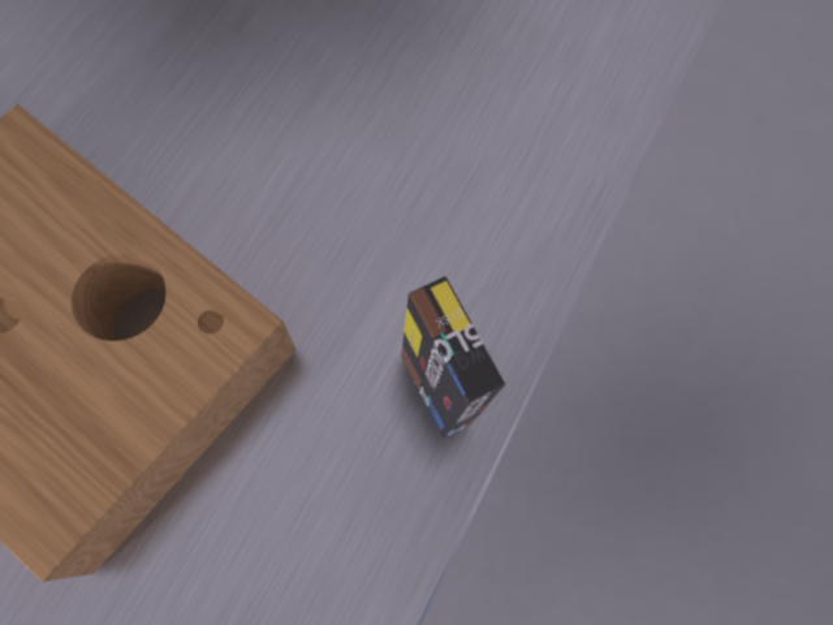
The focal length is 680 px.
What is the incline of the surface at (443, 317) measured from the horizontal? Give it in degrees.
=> 0°.
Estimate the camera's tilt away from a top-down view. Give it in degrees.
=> 18°.
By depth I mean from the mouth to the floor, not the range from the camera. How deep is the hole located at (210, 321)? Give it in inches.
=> 0.2 inches.
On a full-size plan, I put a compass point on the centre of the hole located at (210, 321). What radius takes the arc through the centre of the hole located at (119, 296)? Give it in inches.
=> 1.7 inches.
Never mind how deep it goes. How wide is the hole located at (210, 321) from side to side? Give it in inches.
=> 0.4 inches.
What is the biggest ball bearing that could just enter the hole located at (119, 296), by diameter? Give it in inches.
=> 1.6 inches.
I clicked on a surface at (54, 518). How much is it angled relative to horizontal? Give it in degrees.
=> 0°.
